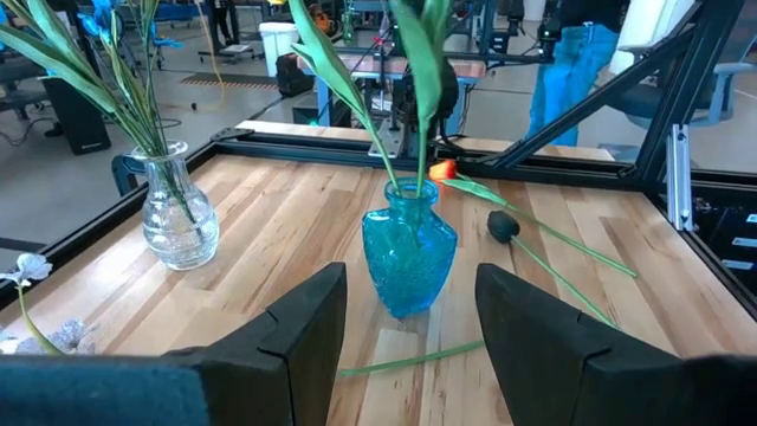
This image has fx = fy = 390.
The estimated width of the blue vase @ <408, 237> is 82 mm.
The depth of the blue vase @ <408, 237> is 327 mm.
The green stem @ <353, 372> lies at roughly 318 mm from the camera.
